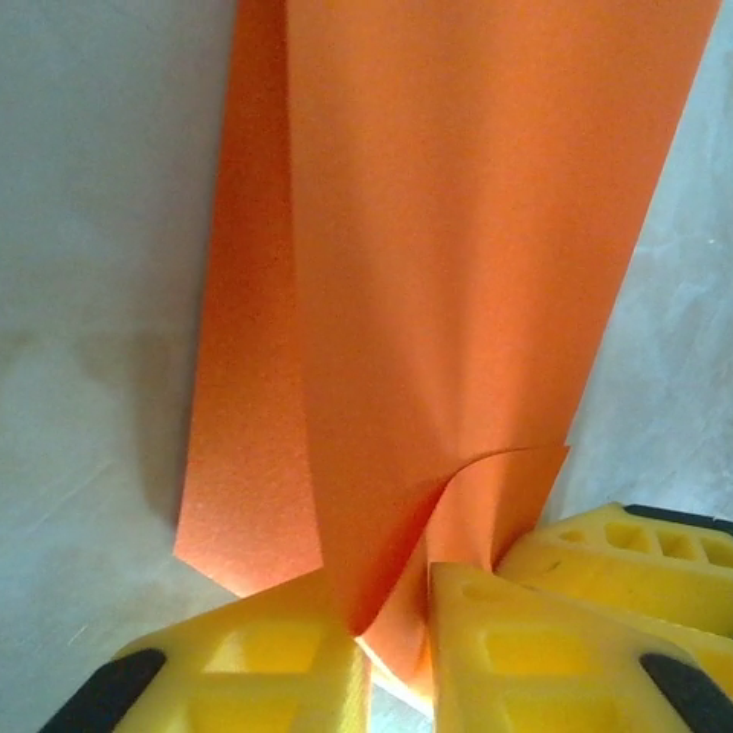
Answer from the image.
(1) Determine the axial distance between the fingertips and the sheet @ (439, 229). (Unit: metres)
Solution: Approximately 0.020 metres.
